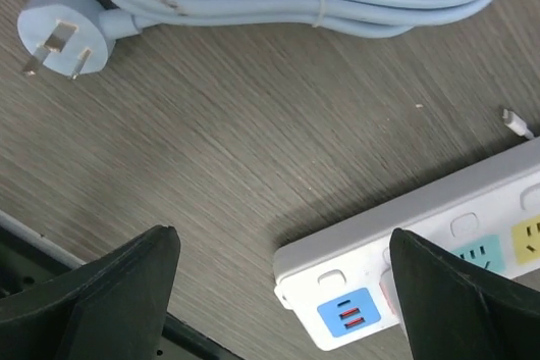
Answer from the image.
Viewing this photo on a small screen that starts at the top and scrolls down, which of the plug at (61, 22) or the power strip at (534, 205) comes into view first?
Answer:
the plug
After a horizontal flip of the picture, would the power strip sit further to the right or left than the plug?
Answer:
left
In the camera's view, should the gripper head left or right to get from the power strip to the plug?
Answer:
left
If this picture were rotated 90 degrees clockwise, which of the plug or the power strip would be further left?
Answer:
the power strip
